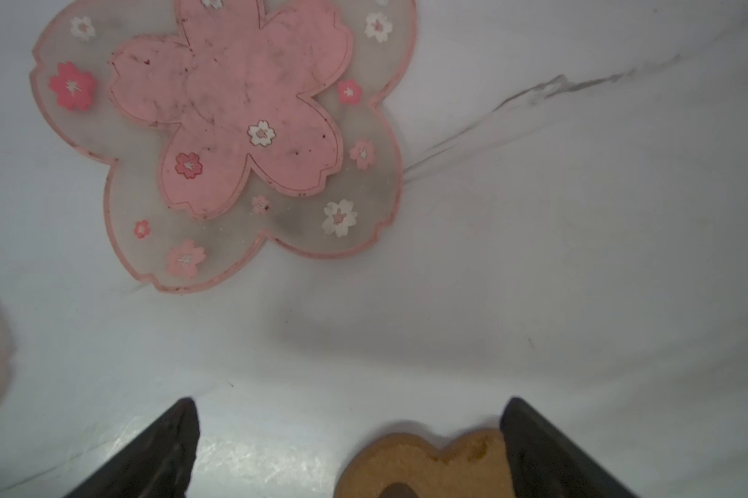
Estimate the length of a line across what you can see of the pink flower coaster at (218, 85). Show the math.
Real size ≈ 13.8 cm
Edges: (60, 135), (394, 135)
Apparent size = 394 − 60 = 334 px
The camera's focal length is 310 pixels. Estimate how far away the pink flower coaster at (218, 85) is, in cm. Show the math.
Distance = focal length × real size / apparent size = 310 × 13.8 / 334 = 12.8 cm
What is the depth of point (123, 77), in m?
0.127
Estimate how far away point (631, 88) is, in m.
0.127
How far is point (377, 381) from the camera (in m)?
0.127
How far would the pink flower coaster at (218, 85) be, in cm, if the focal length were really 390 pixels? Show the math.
Distance = focal length × real size / apparent size = 390 × 13.8 / 334 = 16.1 cm
